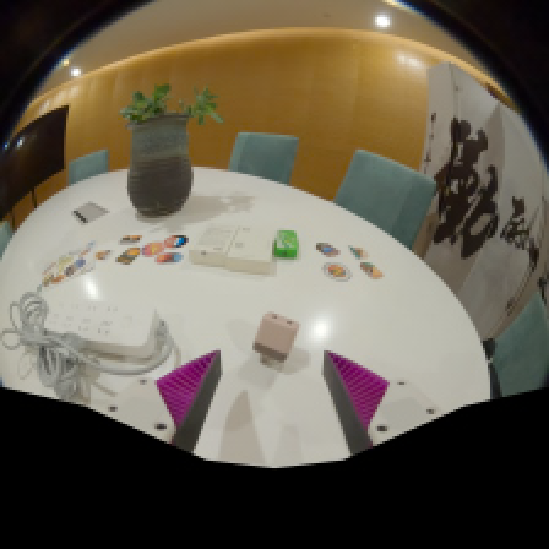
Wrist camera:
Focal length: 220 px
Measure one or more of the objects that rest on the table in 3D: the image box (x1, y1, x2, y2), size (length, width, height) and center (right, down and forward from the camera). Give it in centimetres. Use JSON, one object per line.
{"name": "pink charger cube", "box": [252, 314, 299, 363], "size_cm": [3.4, 2.8, 7.9], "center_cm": [-0.1, 8.0, 21.4]}

